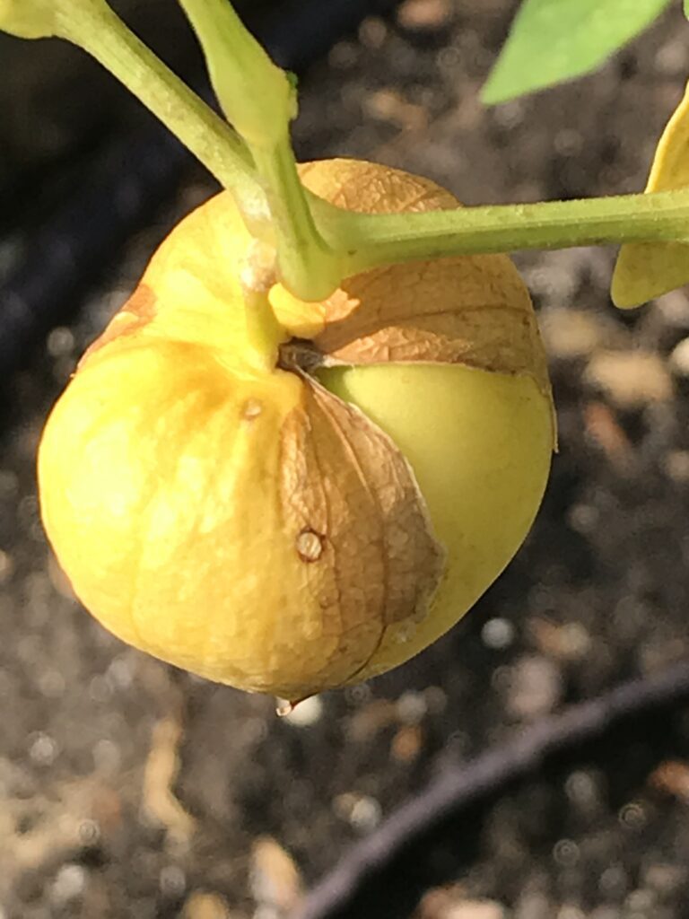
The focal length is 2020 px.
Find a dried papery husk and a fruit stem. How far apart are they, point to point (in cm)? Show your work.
Dried papery husk: pixel (300, 454), depth ≈ 16.8 cm
Fruit stem: pixel (261, 306), depth ≈ 16.5 cm
Offset in the image plane ≈ 1.2 cm
Depth offset = 16.8 - 16.5 = 0.3 cm
Total distance = √(offset in the image plane² + depth offset²) = √(1.2² + 0.3²) = 1.2 cm
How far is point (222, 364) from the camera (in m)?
0.172
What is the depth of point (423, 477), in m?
0.170
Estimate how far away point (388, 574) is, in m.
0.171
